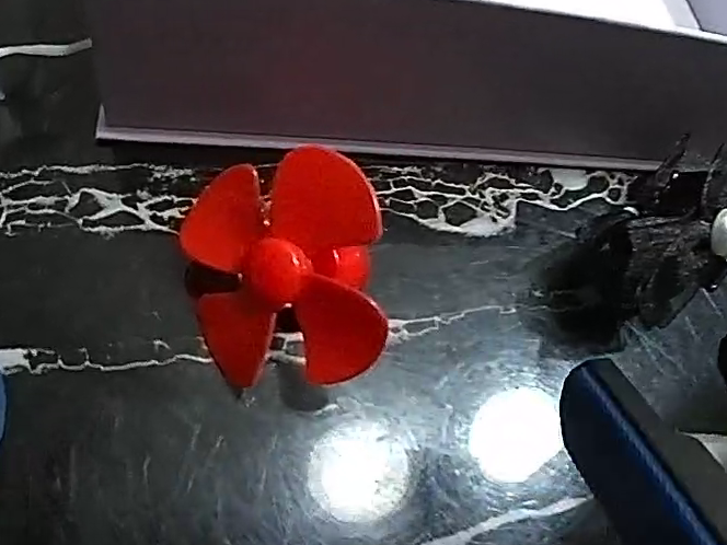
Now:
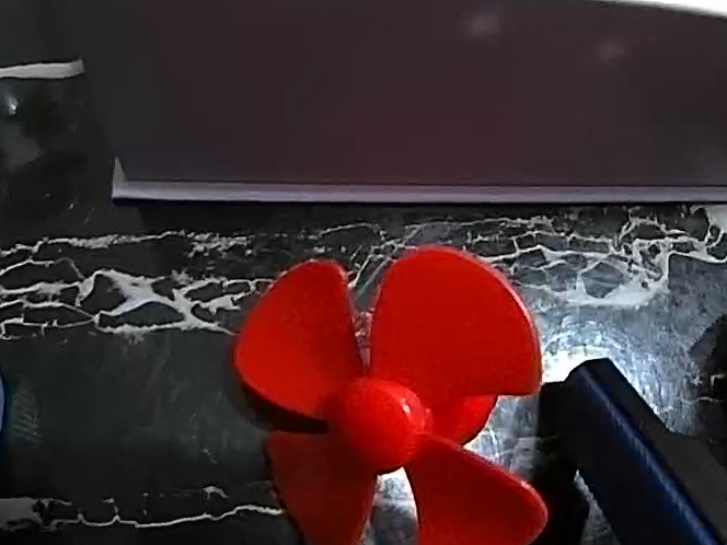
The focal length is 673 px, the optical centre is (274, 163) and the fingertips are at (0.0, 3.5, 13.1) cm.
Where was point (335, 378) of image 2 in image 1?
[247, 243]
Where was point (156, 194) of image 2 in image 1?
[128, 137]
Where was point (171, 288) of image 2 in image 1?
[136, 202]
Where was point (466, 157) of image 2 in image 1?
[354, 115]
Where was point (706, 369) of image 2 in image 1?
[544, 285]
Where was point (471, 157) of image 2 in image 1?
[357, 115]
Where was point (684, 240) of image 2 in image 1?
[530, 191]
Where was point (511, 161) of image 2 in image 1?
[395, 121]
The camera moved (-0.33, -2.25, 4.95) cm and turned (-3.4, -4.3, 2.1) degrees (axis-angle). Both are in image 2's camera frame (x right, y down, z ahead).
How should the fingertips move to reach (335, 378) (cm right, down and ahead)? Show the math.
In image 1: (247, 243)
Lens distortion: small
With the camera's turn undone = (247, 243) rotated by (3.4, 4.3, -2.1) degrees = (300, 203)
Disparity in y = 203 − 378 = -175 px
Pixels from centre = 203 − 163 = 40 px
Depth = (focal length × move down − pixels from centre × move ahead) / disparity = (673 × (-2.25) − 40 × 4.95) / (-175) = (-1514.25 − 198) / (-175) = -1712.25 / (-175) = 9.8 cm
Right of the camera = (x − centre x) × depth / focal length = (335 − 274) × 9.8 / 673 = 0.9 cm
Down from the camera = (y − centre y) × depth / focal length = (378 − 163) × 9.8 / 673 = 3.1 cm
Offset = (right, down, depth) − fingertips = (0.9, 3.1, 9.8) − (0.0, 3.5, 13.1) = (0.9, -0.4, -3.3) cm
Is that point where the fingertips would close? maybe
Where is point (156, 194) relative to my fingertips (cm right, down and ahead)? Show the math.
In image 1: (128, 137)
Lens distortion: small
With the camera's turn undone = (128, 137) rotated by (3.4, 4.3, -2.1) degrees = (178, 102)
Disparity in y = 102 − 194 = -92 px
Pixels from centre = 102 − 163 = -61 px
Depth = (focal length × move down − pixels from centre × move ahead) / disparity = (673 × (-2.25) − (-61) × 4.95) / (-92) = (-1514.25 − (-301.95)) / (-92) = -1212.3 / (-92) = 13.2 cm
Right of the camera = (x − centre x) × depth / focal length = (156 − 274) × 13.2 / 673 = -2.3 cm
Down from the camera = (y − centre y) × depth / focal length = (194 − 163) × 13.2 / 673 = 0.6 cm
Offset = (right, down, depth) − fingertips = (-2.3, 0.6, 13.2) − (0.0, 3.5, 13.1) = (-2.3, -2.9, 0.1) cm
Is that point where the fingertips would close? no
